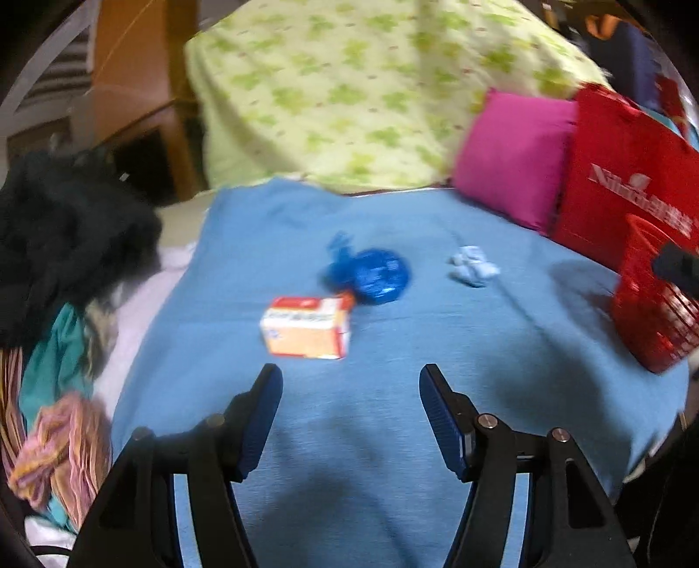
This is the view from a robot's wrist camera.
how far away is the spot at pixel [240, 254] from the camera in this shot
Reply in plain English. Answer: The estimated depth of the spot at pixel [240, 254] from the camera is 19 in.
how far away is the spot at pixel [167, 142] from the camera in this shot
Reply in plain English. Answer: The estimated depth of the spot at pixel [167, 142] from the camera is 25 in.
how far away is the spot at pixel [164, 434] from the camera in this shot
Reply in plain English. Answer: The estimated depth of the spot at pixel [164, 434] from the camera is 8 in.
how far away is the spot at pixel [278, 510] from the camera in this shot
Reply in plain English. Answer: The estimated depth of the spot at pixel [278, 510] from the camera is 6 in.
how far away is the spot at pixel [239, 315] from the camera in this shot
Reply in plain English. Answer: The estimated depth of the spot at pixel [239, 315] from the camera is 13 in.
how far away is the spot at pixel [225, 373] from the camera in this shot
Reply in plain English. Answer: The estimated depth of the spot at pixel [225, 373] from the camera is 10 in.
